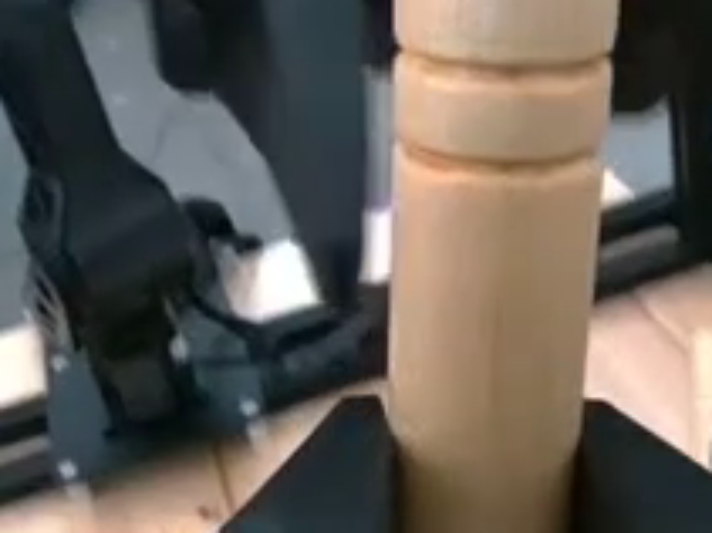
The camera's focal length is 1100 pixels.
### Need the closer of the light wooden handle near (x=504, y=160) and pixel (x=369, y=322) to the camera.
The light wooden handle near (x=504, y=160)

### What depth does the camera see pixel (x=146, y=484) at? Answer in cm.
Approximately 63.1 cm

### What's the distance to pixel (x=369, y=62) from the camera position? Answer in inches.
Approximately 4.8 in

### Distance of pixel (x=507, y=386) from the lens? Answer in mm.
Approximately 91 mm

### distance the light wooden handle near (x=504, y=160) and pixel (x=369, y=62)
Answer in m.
Approximately 0.043 m

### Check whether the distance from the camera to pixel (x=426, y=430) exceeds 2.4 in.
Yes

